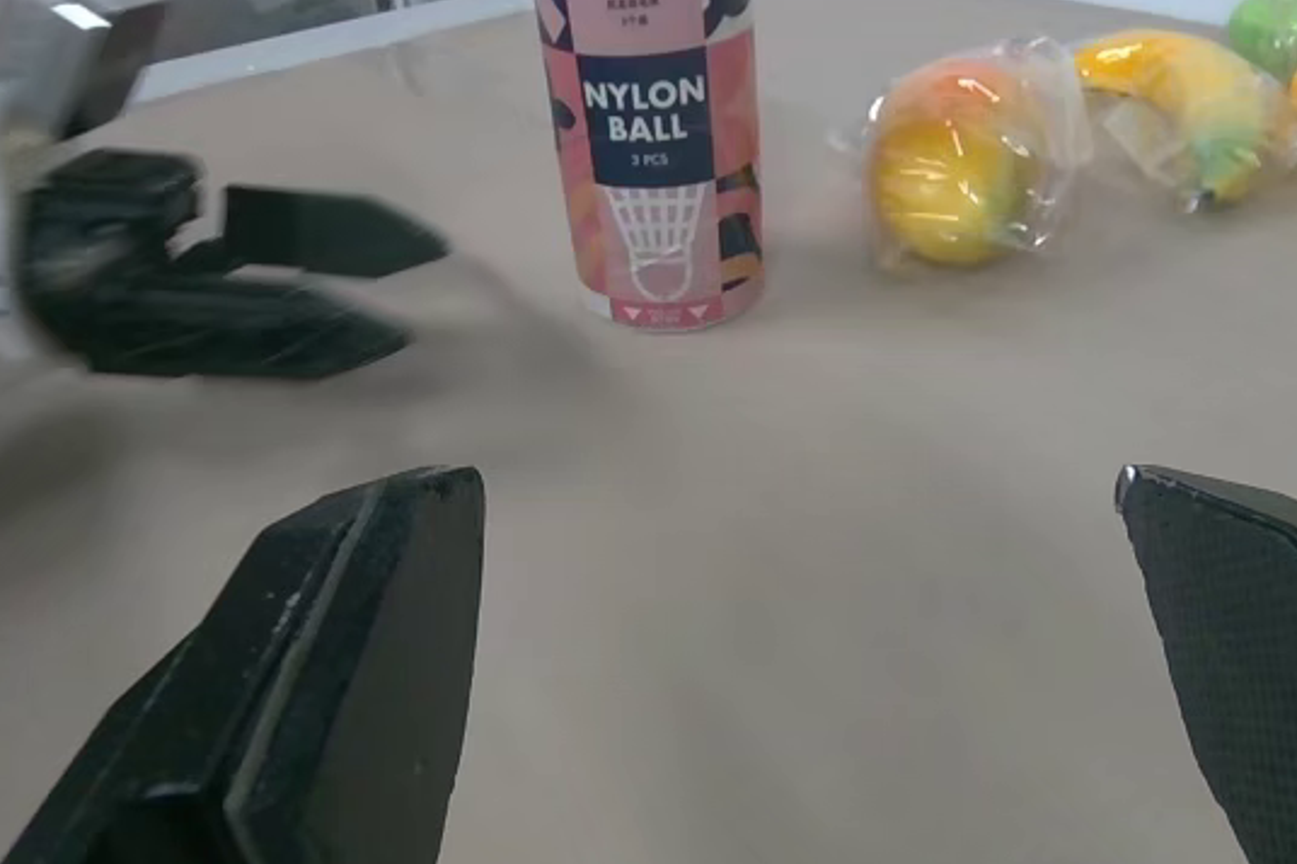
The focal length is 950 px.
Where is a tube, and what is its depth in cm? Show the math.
Pixel: (656, 73)
Opposite edges: (548, 84), (755, 72)
Span in the image = sqrt((755 - 548)**2 + (84 - 72)**2) = 207 px
True span ~ 6.5 cm
Depth = focal length * true span / span in the image = 950 * 6.5 / 207 = 29.8 cm
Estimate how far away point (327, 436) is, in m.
0.285
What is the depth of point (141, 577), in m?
0.240
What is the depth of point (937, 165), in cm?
33.4
